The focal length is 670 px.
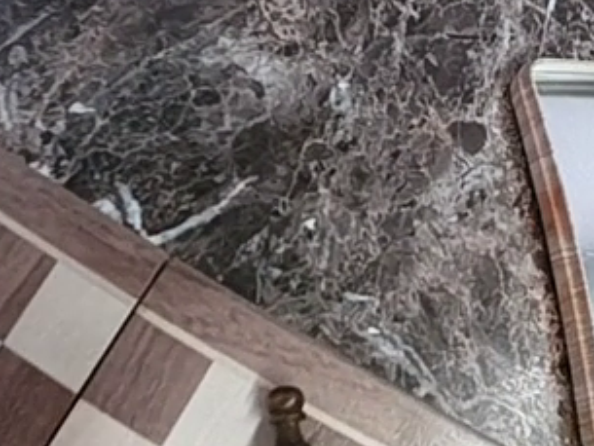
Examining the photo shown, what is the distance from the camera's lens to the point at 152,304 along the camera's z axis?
7.76 inches

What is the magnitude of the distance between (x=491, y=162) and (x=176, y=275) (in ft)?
0.458

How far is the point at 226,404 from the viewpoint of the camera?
0.632ft

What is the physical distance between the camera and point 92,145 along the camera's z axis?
0.236 metres

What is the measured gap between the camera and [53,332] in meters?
0.189

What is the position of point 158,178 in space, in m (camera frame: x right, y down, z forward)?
(-0.050, -0.016, 0.237)

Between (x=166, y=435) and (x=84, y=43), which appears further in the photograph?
(x=84, y=43)

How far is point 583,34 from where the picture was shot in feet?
0.985

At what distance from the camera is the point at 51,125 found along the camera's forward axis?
0.236m

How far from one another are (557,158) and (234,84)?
139 mm

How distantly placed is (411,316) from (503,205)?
6.2cm

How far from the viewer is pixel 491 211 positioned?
0.259 metres

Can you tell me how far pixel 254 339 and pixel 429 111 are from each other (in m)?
0.125

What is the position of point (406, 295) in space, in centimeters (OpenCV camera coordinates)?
(4.0, 2.6, 24.1)

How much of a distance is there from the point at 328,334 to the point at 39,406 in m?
0.100

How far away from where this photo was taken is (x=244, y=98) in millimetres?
254

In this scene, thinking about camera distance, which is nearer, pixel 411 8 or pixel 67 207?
pixel 67 207

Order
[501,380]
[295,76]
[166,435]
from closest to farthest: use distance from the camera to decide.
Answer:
[166,435] → [501,380] → [295,76]

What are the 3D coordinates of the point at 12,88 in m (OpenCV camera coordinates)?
(-0.109, -0.051, 0.237)

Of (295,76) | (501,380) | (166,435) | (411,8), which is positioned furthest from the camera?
(411,8)

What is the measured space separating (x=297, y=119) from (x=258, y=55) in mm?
32

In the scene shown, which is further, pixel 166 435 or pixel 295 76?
pixel 295 76

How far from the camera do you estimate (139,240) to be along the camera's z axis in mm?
203
